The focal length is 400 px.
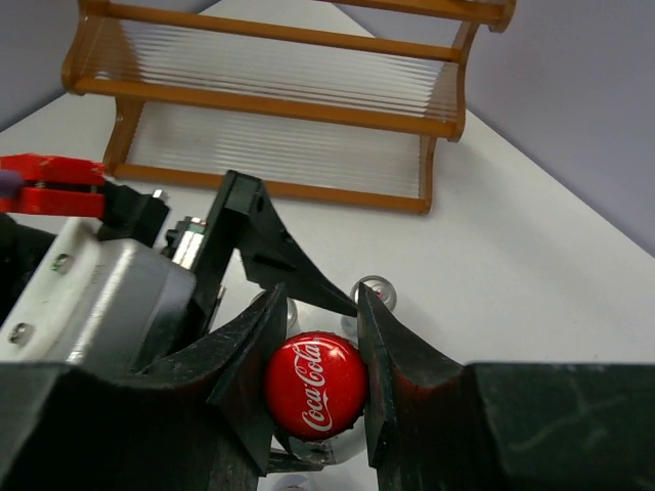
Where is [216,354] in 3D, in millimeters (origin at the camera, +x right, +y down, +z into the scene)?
(-25, 23, 83)

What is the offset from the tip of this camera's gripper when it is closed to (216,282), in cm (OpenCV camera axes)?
(-5.2, 0.1, 4.5)

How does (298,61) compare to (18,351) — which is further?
(298,61)

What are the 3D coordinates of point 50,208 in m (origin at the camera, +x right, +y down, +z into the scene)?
(-0.075, -0.009, 0.105)

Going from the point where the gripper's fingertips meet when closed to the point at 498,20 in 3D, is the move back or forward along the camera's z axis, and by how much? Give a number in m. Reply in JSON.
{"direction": "forward", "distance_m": 0.243}

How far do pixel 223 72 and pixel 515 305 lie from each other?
1.849 feet

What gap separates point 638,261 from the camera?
63.6 cm

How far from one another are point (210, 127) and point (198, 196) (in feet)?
0.423

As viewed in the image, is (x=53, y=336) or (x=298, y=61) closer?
(x=53, y=336)

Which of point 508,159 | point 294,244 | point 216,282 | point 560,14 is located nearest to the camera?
point 216,282

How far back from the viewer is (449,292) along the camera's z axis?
1.947 feet

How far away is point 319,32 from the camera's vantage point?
0.543 m

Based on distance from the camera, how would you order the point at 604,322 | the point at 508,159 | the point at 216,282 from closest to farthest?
the point at 216,282, the point at 604,322, the point at 508,159

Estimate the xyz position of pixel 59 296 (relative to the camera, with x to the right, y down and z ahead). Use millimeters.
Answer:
(-73, 14, 105)

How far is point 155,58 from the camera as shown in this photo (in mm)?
572

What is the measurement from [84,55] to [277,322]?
1.805 ft

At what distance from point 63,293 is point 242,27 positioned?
0.526 m

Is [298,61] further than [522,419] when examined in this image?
Yes

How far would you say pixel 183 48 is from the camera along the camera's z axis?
0.569 meters

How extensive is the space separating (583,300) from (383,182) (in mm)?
355

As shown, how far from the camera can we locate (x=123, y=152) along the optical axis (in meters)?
0.617

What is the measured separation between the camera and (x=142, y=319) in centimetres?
11.3

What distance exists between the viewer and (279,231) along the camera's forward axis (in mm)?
210

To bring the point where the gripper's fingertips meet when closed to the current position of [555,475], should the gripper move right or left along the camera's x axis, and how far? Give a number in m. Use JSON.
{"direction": "right", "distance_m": 0.021}

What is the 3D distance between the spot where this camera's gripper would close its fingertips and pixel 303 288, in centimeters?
9.6

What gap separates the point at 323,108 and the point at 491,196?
0.325 m

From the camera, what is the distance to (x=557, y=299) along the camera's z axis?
0.603 metres
